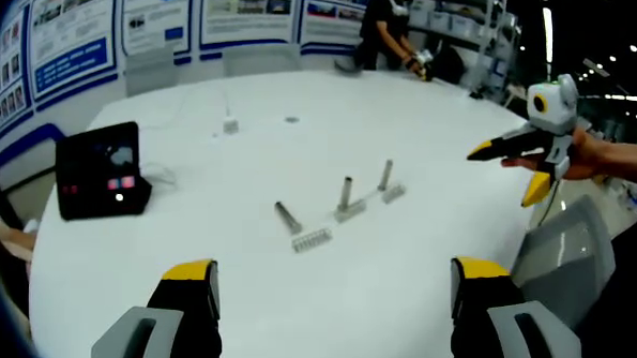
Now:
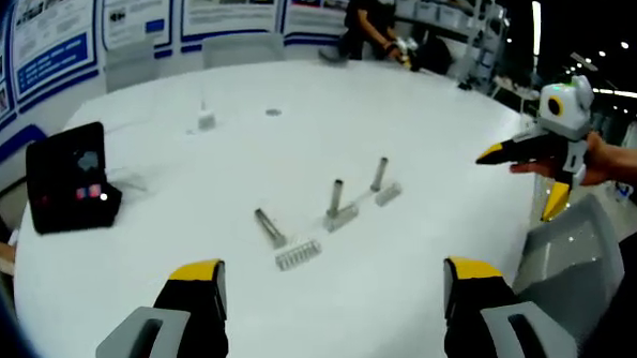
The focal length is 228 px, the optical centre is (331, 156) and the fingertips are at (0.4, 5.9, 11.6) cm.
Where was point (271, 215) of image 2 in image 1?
[289, 207]
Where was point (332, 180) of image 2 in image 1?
[342, 178]
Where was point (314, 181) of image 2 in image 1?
[326, 180]
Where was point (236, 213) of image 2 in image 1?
[257, 206]
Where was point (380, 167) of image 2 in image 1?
[386, 169]
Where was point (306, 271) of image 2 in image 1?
[319, 257]
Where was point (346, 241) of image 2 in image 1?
[355, 232]
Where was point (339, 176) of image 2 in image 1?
[349, 174]
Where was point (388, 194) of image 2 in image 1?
[393, 193]
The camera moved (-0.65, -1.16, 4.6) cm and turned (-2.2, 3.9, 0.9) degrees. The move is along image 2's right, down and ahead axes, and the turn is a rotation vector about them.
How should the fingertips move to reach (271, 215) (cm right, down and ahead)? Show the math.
In image 1: (289, 207)
Lens distortion: too large to triangulate
Depth ≈ 28.0 cm
Right of the camera ≈ -7.8 cm
Down from the camera ≈ 7.7 cm
From the fingertips = (right, down, depth) - fingertips = (-7.8, 7.7, 28.0) - (0.4, 5.9, 11.6) = (-8.2, 1.8, 16.4) cm
Between the fingers? no
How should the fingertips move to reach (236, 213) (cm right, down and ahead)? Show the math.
In image 1: (257, 206)
Lens distortion: too large to triangulate
Depth ≈ 27.1 cm
Right of the camera ≈ -12.4 cm
Down from the camera ≈ 7.4 cm
From the fingertips = (right, down, depth) - fingertips = (-12.4, 7.4, 27.1) - (0.4, 5.9, 11.6) = (-12.8, 1.5, 15.5) cm
Between the fingers? no
